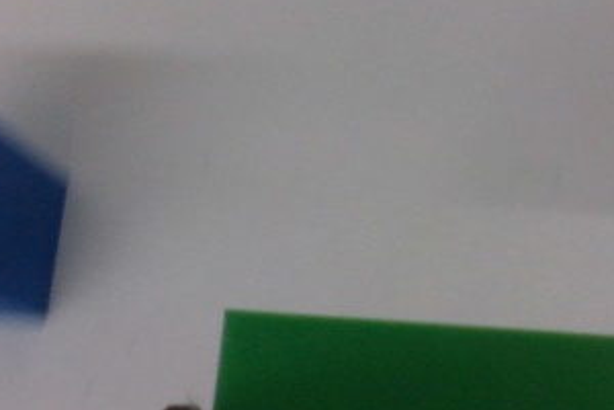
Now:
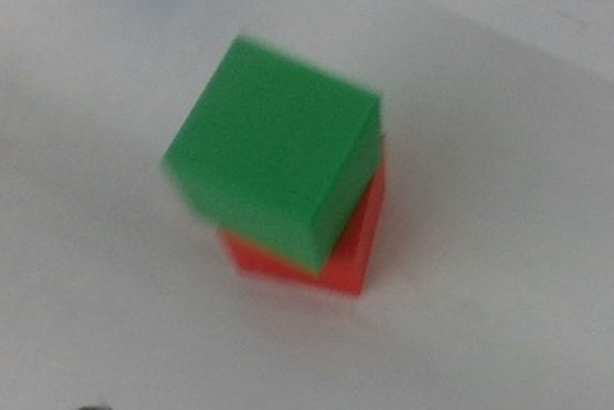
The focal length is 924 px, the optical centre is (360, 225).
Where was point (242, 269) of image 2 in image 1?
out of view
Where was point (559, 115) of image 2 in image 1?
[589, 297]
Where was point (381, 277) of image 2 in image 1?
out of view
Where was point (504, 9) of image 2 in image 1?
[455, 178]
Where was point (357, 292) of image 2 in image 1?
out of view
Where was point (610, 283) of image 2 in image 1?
out of view
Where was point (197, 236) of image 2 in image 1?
out of view
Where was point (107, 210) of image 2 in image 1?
out of view
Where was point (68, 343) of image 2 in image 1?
out of view
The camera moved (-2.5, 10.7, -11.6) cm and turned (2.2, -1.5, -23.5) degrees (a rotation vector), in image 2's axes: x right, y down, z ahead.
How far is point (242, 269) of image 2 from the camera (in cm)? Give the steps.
Same point in image 1: out of view, so can't triangulate
Depth by eye ≈ 37.1 cm
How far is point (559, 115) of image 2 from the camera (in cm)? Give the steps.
Same point in image 1: (589, 297)
Lens distortion: small
With the camera's turn undone = (589, 297) rotated by (-2.2, 1.5, 23.5) degrees = (560, 424)
Disparity in y = 424 - 115 = 309 px
Pixels from centre = 424 - 225 = 199 px
Depth = (focal length × move down - pixels from centre × move ahead) / disparity = (924 × 10.7 - 199 × (-11.6)) / 309 = (9886.8 - (-2308.4)) / 309 = 12195.2 / 309 = 39.5 cm
